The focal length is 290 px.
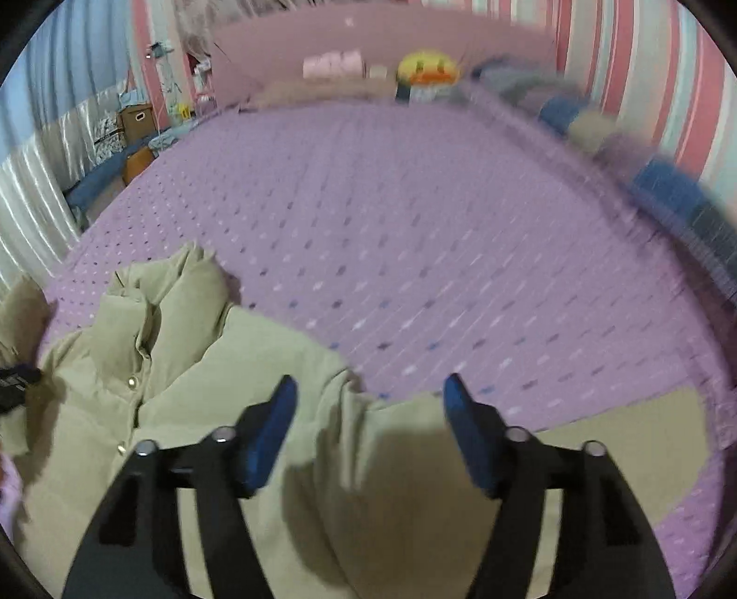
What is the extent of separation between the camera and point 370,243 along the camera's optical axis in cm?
39.0

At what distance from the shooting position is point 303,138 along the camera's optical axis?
0.683 metres

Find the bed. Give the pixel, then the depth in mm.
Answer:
(415,228), 411 mm

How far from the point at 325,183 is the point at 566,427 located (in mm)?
525

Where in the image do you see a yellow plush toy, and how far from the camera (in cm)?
(428, 65), 100.3 cm

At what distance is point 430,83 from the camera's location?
1.046 m

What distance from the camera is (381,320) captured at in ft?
1.017

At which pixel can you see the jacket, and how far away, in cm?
(191, 382), 19.8 cm

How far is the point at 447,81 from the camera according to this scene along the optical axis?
3.403ft

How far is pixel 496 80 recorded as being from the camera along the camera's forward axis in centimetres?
90.5

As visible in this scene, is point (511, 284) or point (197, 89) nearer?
point (511, 284)

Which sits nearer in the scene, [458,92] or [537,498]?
[537,498]

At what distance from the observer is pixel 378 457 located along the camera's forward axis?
0.175 m

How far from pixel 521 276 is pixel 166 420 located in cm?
42.8

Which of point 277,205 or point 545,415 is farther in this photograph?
point 277,205

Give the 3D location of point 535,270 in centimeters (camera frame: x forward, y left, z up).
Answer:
(35.8, -23.5, 4.2)

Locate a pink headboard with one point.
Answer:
[378,37]

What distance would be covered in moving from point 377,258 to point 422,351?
0.142 meters

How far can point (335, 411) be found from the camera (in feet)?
0.631

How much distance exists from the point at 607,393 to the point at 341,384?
0.989ft

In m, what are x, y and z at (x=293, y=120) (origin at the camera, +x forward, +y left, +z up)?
(0.828, 0.255, 0.615)
